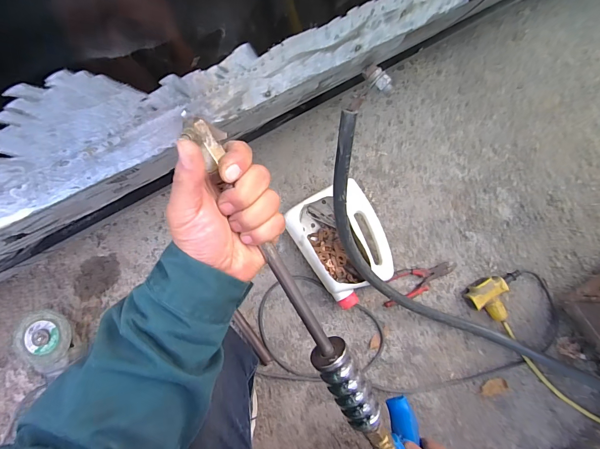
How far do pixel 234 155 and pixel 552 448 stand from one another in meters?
0.880

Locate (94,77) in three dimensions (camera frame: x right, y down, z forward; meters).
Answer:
(-0.136, -0.097, 0.216)

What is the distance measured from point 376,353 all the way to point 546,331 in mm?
384

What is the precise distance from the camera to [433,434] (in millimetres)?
672

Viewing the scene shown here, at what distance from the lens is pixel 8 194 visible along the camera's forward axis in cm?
26.6

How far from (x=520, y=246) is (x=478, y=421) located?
389 mm

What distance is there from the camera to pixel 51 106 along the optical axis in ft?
0.723

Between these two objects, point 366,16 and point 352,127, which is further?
point 352,127

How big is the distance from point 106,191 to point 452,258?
0.690 meters

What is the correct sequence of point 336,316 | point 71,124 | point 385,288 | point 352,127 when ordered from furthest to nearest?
point 336,316
point 385,288
point 352,127
point 71,124

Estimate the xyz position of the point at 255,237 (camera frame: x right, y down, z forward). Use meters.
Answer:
(-0.038, 0.011, 0.285)

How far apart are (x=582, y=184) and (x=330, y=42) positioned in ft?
2.653

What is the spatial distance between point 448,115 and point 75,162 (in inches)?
31.45

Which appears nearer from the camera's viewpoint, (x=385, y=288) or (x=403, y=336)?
(x=385, y=288)

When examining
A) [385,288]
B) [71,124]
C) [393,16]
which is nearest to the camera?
[71,124]

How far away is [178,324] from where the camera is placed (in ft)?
0.881

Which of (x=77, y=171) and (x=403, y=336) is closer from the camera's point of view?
(x=77, y=171)

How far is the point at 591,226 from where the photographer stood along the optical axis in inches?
30.20

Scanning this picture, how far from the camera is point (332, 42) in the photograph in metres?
0.313

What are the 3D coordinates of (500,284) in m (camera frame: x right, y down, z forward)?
(0.426, 0.128, 0.696)

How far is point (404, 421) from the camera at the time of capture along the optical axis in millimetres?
504

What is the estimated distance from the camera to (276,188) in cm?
76.0

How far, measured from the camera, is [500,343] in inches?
27.34
